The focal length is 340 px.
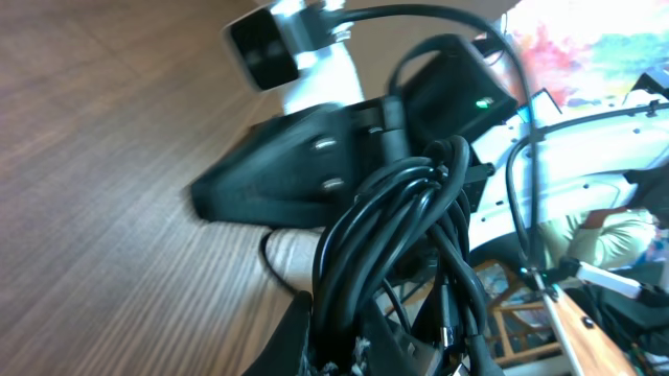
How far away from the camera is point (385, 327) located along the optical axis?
2.80 inches

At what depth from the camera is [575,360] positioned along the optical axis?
46.74 inches

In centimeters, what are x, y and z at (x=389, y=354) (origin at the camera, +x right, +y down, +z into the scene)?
(1.0, 3.0, 6.1)

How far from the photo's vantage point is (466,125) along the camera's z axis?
0.705ft

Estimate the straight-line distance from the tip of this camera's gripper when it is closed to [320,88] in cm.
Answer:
13.7

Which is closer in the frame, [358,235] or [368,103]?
[358,235]

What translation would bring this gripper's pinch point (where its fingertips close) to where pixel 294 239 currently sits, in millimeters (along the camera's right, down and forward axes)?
(-54, 35, 364)

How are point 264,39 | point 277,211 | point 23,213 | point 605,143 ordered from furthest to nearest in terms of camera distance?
point 605,143 > point 23,213 > point 264,39 > point 277,211

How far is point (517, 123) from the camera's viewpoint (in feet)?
0.99

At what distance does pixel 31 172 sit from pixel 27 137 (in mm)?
36

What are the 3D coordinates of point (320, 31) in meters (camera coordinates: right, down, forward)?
(-0.008, -0.087, 0.187)

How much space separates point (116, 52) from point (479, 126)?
0.42 metres

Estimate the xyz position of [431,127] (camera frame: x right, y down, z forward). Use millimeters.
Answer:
(62, -40, 220)

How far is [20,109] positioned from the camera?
0.956ft

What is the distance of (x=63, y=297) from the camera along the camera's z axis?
246mm

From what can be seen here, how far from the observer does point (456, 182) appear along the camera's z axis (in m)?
0.10

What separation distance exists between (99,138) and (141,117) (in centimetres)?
6.0

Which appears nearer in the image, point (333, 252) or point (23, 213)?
point (333, 252)

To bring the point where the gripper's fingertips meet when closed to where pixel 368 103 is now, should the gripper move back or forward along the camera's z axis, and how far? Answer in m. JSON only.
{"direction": "forward", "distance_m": 0.091}

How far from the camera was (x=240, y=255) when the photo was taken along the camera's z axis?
38.2 centimetres

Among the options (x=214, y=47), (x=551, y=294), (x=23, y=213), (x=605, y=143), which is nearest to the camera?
(x=23, y=213)

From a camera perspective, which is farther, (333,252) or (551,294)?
(551,294)

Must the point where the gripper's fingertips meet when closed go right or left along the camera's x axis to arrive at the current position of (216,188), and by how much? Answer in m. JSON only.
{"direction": "left", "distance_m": 0.046}

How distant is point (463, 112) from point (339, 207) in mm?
104

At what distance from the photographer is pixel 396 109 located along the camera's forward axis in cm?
18.4

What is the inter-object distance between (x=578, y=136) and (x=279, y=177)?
0.28 meters

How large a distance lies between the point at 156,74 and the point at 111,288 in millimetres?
282
